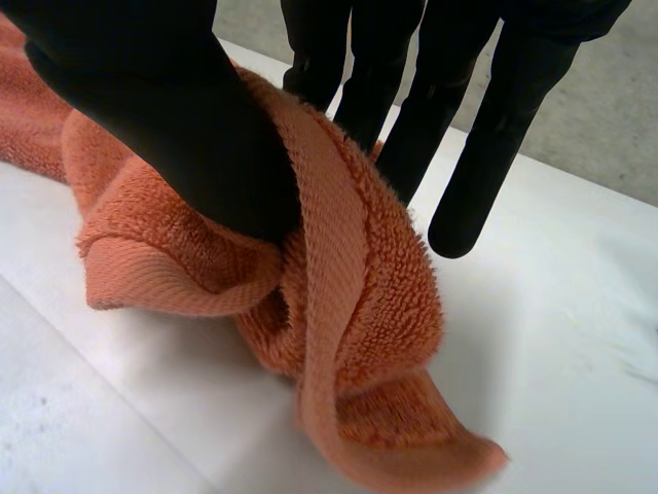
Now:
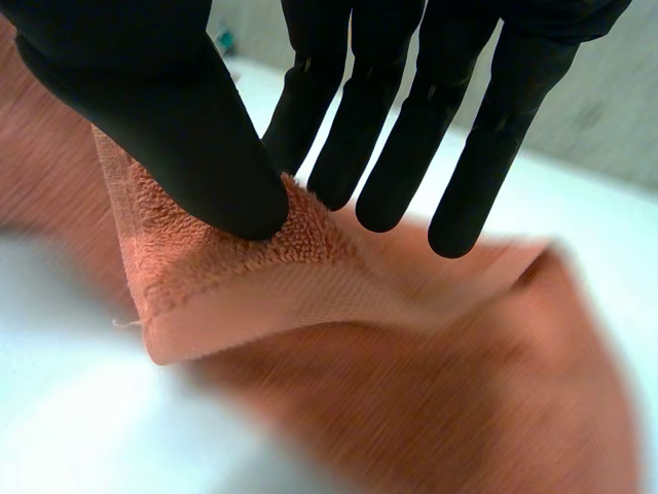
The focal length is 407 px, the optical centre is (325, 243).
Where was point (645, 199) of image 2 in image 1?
[543, 164]
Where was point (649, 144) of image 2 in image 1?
[547, 109]
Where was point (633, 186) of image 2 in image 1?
[534, 152]
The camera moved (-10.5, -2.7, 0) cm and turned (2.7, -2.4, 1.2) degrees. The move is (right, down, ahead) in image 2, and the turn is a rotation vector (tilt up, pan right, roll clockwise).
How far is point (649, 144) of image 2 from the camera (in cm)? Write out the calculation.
In image 1: (547, 109)
Lens distortion: small
Corrected for the turn = (547, 109) rotated by (-2.7, 2.4, -1.2) degrees = (563, 122)
Disparity in x = 563 - 649 = -86 px
Pixels from centre = 563 - 325 = 238 px
Depth = (focal length * move right - pixels from centre * move ahead) / disparity = (407 * (-10.5) - 238 * 0) / (-86) = (-4273.5 - 0) / (-86) = -4273.5 / (-86) = 49.7 cm
